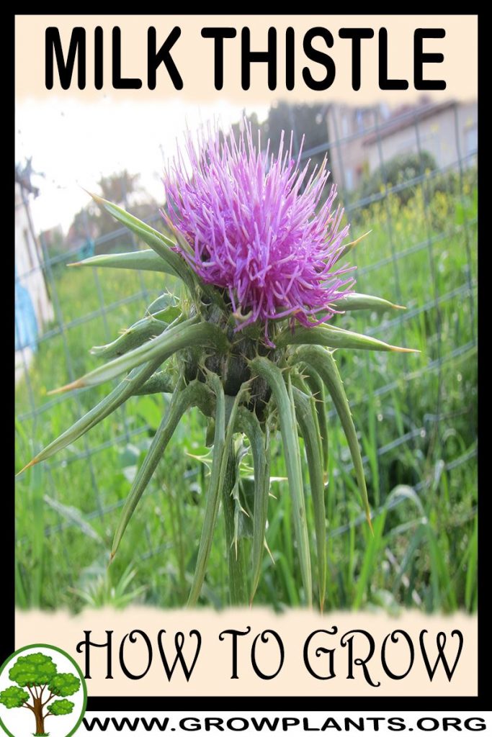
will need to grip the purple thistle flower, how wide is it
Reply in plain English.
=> Best guess: 4.7cm.
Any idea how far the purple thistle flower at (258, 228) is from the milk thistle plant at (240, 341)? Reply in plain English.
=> 3.3cm
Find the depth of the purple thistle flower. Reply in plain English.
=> Estimated at 27.7cm.
